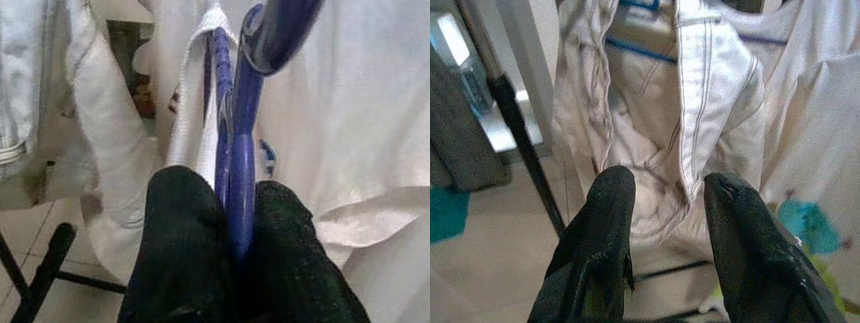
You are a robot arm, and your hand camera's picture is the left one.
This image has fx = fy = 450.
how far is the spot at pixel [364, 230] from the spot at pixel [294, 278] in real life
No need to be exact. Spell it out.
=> thirty centimetres
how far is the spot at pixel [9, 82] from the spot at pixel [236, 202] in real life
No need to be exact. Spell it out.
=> twenty-nine centimetres
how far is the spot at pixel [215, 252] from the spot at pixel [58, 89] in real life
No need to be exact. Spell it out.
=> thirty centimetres
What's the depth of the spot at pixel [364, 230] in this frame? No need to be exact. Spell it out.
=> thirty-five centimetres
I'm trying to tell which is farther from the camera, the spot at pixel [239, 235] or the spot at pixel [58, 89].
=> the spot at pixel [58, 89]
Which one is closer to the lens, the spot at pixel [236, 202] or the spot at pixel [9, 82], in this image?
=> the spot at pixel [236, 202]
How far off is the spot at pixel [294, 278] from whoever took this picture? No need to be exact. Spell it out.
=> seven centimetres
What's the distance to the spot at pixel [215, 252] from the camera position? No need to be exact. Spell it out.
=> seven centimetres
